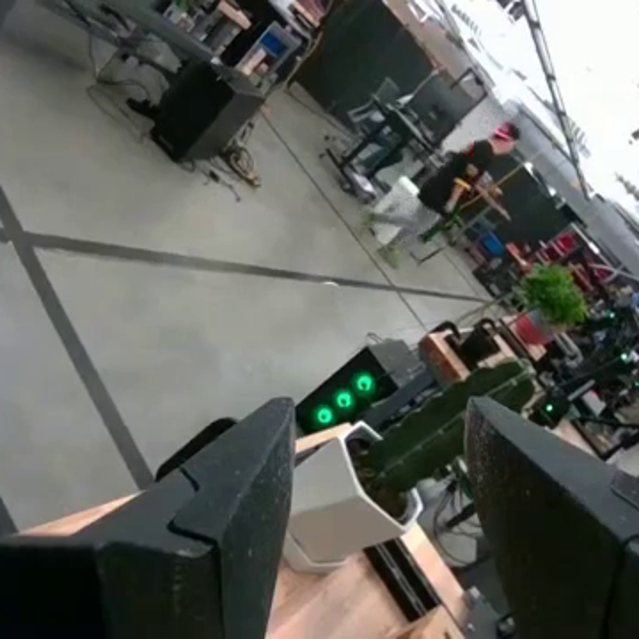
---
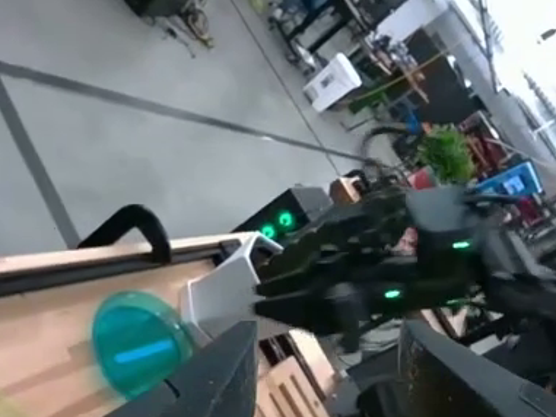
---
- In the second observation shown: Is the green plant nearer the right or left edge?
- Right
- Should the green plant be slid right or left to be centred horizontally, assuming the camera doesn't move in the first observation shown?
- Left
